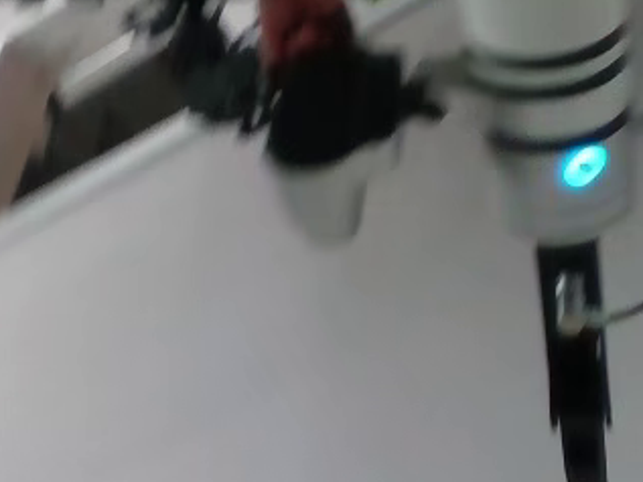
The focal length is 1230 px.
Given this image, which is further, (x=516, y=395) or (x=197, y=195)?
(x=197, y=195)

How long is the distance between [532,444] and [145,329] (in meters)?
0.439

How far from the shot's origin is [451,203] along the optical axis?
95.5 centimetres

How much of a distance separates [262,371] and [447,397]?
0.183 metres

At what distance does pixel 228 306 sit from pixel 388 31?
371 mm

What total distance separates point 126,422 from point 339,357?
0.670 feet

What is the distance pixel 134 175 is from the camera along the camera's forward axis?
1.288 metres

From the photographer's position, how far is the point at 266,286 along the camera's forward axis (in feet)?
3.347

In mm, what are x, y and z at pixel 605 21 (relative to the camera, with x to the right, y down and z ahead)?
(118, -91, 514)

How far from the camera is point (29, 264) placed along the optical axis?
128.6cm

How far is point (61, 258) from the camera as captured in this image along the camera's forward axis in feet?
4.122

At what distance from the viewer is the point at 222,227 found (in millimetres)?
1124

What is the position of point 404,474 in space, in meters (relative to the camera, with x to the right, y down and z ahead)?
(0.053, 0.151, 0.789)

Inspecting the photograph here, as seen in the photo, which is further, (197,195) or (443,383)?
(197,195)

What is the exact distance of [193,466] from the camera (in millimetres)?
914

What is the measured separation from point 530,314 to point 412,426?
0.357 ft

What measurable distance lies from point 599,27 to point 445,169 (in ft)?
1.561

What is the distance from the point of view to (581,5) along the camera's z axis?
50.8cm

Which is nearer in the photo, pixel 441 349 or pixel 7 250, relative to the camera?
pixel 441 349

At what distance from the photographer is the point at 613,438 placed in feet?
2.344

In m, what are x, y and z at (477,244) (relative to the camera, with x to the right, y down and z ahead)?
(0.115, 0.002, 0.904)
